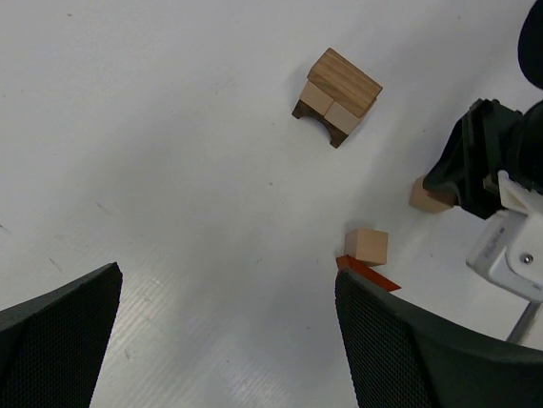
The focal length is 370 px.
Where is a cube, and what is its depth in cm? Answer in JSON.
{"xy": [432, 197], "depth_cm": 35.6}
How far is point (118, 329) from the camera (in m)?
0.32
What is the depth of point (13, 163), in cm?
34.0
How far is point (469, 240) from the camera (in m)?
0.39
